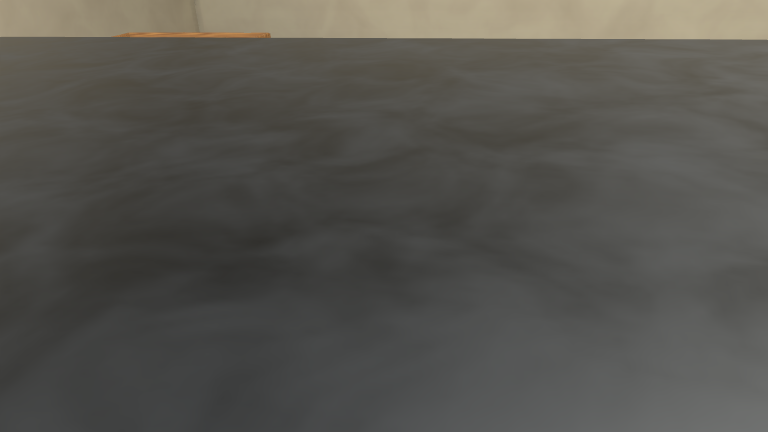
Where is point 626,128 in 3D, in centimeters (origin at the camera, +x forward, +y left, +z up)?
(27.8, -11.4, 4.1)

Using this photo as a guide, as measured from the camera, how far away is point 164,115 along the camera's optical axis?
34.5 centimetres

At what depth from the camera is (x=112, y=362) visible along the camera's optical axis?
0.14 metres

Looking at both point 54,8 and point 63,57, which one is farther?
point 54,8

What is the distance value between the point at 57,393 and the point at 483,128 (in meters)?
0.21

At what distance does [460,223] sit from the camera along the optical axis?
20.0 centimetres

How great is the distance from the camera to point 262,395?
0.428 feet

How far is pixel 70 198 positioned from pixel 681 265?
0.735ft

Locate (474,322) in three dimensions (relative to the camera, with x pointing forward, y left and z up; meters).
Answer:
(0.150, -0.023, -0.027)

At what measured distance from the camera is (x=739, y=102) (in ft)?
1.00

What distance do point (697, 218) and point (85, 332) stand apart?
18.8 cm

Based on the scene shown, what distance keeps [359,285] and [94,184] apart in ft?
0.48

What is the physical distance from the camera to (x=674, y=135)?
0.872 feet

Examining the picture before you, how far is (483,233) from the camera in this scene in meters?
0.19

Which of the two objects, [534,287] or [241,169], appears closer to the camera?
[534,287]

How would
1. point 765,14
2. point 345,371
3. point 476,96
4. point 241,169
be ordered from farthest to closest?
point 765,14 > point 476,96 > point 241,169 > point 345,371

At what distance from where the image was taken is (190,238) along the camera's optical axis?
0.659 feet

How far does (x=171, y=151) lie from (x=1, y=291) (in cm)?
12.2

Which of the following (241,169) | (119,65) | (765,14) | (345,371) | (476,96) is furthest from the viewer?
(765,14)

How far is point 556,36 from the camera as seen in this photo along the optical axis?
177.39 inches

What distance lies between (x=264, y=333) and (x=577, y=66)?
323 mm

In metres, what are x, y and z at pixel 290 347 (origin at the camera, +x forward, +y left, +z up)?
(0.145, 0.023, -0.032)

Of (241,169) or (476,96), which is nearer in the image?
(241,169)
